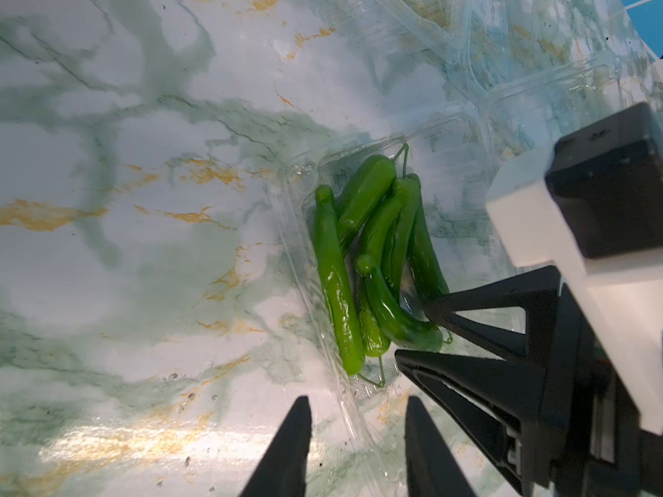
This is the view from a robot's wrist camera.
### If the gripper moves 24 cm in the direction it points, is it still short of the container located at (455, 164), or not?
No.

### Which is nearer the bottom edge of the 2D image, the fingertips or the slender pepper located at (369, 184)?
The fingertips.

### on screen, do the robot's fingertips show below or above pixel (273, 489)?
Above.

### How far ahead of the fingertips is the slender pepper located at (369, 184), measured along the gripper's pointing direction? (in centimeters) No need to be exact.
12 cm.

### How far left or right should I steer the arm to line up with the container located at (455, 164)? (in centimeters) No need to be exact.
Right by 8 cm.

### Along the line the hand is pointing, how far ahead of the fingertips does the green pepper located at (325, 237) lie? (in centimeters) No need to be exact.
10 cm.

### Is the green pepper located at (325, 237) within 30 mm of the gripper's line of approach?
Yes.

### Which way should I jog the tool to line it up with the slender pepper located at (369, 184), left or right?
Right.

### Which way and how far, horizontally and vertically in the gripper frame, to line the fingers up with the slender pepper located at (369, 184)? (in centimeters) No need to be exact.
Right by 1 cm, up by 3 cm.

